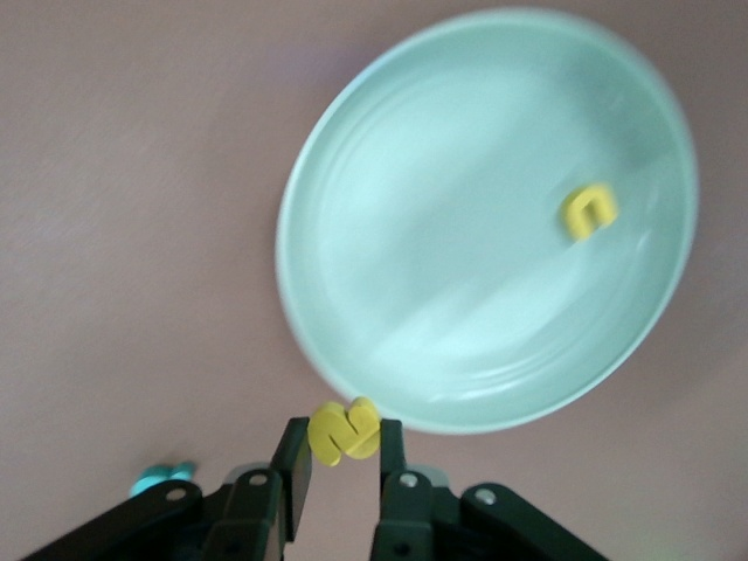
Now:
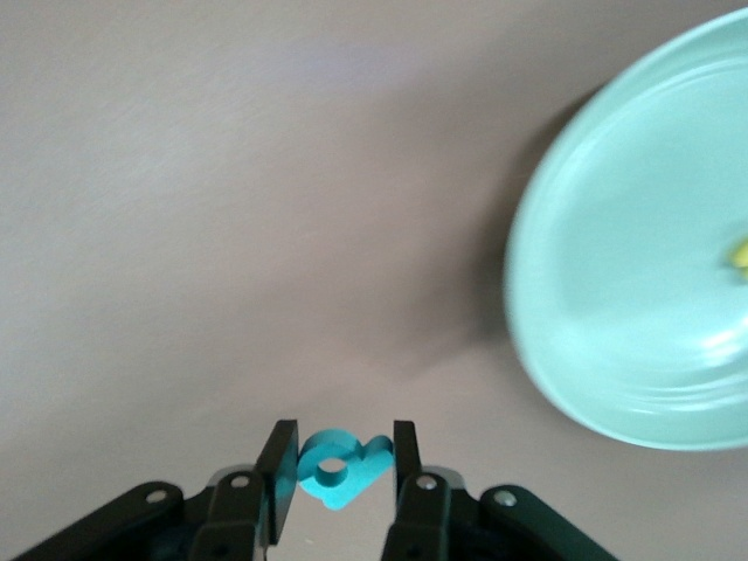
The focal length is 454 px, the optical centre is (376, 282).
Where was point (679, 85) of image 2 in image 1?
[395, 112]
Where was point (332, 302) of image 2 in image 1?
[160, 377]
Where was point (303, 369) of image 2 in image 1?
[158, 444]
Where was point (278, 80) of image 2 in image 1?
[27, 193]
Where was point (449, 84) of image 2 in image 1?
[190, 159]
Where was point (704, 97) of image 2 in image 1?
[422, 117]
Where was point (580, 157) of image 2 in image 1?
[330, 194]
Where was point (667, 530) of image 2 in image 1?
[553, 490]
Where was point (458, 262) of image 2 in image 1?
[263, 311]
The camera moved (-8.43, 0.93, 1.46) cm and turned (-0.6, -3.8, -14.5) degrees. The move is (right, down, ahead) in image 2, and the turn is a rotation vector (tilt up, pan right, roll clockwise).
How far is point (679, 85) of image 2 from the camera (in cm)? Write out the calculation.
Match in image 1: (395, 112)
Lens distortion: small
Corrected for the turn = (395, 112) rotated by (0.6, 3.8, 14.5) degrees = (468, 119)
Parallax in x = 468 - 679 = -211 px
Pixels from centre = 468 - 376 = 92 px
Depth = (focal length · move right - pixels from centre · move ahead) / parallax = (454 · (-8.43) - 92 · 1.46) / (-211) = (-3827.22 - 134.32) / (-211) = -3961.54 / (-211) = 18.8 cm
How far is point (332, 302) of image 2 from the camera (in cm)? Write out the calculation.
Match in image 1: (160, 377)
Lens distortion: small
Corrected for the turn = (160, 377) rotated by (0.6, 3.8, 14.5) degrees = (180, 318)
Parallax in x = 180 - 332 = -152 px
Pixels from centre = 180 - 376 = -196 px
Depth = (focal length · move right - pixels from centre · move ahead) / parallax = (454 · (-8.43) - (-196) · 1.46) / (-152) = (-3827.22 - (-286.16)) / (-152) = -3541.06 / (-152) = 23.3 cm
